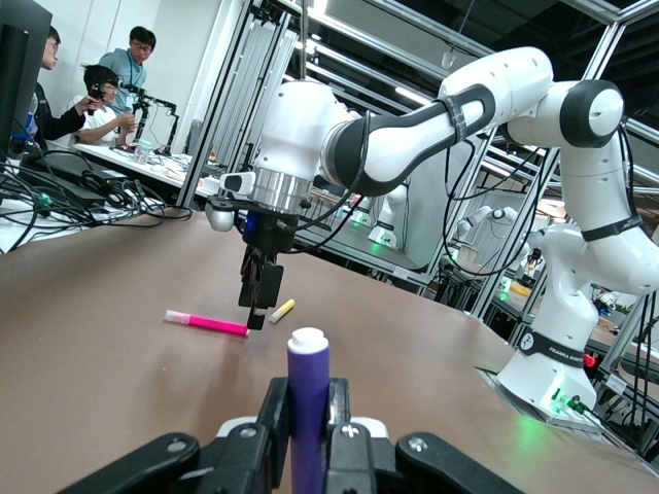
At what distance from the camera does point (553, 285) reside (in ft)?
2.804

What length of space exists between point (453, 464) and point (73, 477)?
0.334 metres

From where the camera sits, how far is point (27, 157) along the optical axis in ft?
3.672

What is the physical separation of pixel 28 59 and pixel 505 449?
4.144ft

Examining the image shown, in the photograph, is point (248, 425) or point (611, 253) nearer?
point (248, 425)

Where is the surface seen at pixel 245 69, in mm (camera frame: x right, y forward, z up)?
(-435, 1985, 911)

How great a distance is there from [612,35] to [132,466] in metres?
1.728

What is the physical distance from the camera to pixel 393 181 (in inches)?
20.97

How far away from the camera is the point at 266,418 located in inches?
5.12

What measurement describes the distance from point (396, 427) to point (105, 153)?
202.6cm

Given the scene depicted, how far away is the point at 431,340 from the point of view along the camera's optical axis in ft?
3.483

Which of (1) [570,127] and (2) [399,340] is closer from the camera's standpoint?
(1) [570,127]

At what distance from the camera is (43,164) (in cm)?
109.8

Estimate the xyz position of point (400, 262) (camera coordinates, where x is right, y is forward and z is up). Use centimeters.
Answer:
(38.4, 227.6, -6.5)

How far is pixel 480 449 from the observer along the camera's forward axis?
596 mm

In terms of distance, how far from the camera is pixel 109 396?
406 millimetres

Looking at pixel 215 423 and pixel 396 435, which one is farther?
pixel 396 435

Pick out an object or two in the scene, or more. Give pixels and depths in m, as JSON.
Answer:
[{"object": "purple pen", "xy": [308, 407], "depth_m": 0.145}]
